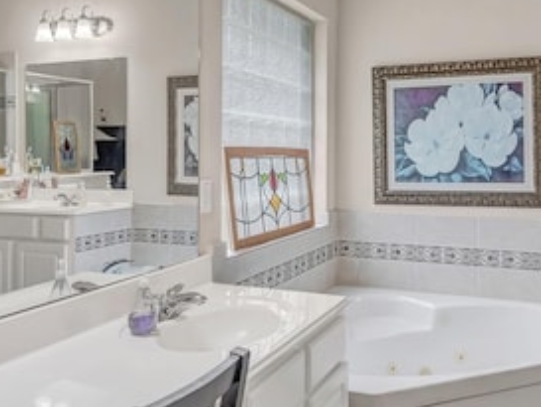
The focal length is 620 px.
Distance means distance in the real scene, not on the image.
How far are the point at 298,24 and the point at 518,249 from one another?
170 cm

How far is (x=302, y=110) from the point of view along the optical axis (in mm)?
3481

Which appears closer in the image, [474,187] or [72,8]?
[72,8]

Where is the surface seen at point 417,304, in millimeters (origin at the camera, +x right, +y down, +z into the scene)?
(785, 530, 3351)

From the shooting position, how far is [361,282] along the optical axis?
369 cm

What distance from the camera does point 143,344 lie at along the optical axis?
1.68 m

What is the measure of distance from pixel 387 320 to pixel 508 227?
0.83 metres

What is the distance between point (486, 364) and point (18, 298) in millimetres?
2439

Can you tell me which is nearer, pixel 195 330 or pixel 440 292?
pixel 195 330

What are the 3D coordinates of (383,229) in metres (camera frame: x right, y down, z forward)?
(0.66, 0.14, 3.64)

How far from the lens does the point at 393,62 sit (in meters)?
3.56

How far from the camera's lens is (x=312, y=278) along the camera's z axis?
3.36m

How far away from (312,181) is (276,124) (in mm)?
549

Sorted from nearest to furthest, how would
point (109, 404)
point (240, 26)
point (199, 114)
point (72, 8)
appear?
point (109, 404)
point (72, 8)
point (199, 114)
point (240, 26)

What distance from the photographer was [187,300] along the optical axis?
1952mm

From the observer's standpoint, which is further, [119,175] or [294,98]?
[294,98]

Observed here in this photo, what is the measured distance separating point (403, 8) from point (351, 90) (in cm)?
56

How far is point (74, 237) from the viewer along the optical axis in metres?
1.79

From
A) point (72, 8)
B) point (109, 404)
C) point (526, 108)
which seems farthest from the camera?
point (526, 108)

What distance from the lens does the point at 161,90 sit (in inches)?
82.1

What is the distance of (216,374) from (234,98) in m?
1.82

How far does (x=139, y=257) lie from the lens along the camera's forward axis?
2.04 metres

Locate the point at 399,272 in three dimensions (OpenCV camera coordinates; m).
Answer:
(0.75, 0.39, 3.60)
